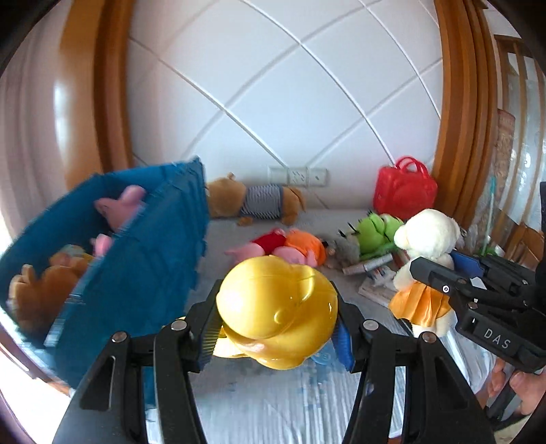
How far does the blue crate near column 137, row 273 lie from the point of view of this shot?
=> Approx. 0.216 metres.
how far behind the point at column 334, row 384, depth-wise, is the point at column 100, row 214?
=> Approx. 0.196 metres.
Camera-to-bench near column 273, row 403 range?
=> Approx. 0.291 metres.
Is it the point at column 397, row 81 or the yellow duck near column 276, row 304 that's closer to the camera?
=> The yellow duck near column 276, row 304.
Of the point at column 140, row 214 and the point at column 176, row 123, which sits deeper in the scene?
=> The point at column 176, row 123.
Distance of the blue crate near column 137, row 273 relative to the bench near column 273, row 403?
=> Approx. 0.325 metres.
